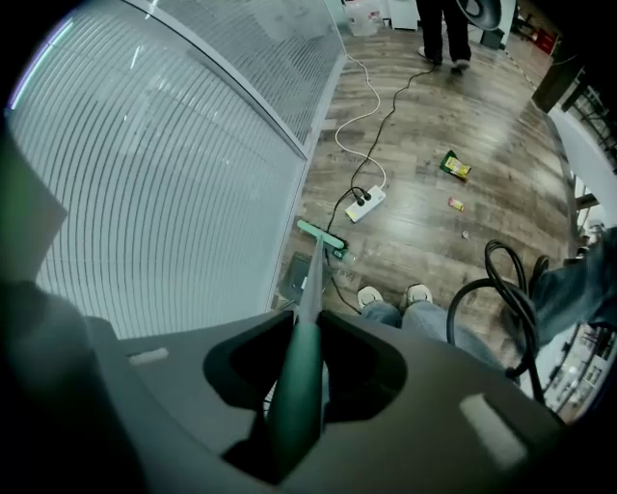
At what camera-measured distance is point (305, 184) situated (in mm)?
819

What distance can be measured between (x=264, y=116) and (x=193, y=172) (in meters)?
0.363

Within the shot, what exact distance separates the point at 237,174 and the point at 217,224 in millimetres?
198

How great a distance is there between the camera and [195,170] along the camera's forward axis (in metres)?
0.342

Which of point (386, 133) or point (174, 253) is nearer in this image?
point (174, 253)

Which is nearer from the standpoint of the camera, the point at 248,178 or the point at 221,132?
the point at 221,132

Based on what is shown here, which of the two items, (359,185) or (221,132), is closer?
(221,132)

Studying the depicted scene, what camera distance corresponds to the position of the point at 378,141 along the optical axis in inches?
25.54

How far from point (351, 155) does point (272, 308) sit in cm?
101.0

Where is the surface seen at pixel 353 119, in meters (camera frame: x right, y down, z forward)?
(0.268, -0.749, 0.713)

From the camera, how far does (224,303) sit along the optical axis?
57.1cm

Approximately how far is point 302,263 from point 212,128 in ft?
2.306

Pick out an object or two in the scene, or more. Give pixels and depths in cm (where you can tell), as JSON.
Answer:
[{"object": "white power strip", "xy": [368, 205], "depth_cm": 63.3}, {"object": "tiny pale crumb", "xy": [465, 234]}, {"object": "long green-handled broom", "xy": [308, 291]}]

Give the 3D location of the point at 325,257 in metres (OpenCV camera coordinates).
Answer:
(0.081, 0.077, 0.736)

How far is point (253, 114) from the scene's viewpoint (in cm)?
43.1

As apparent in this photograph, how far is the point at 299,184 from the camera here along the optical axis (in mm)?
802

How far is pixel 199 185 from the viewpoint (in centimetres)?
36.9

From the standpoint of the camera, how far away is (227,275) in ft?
1.833
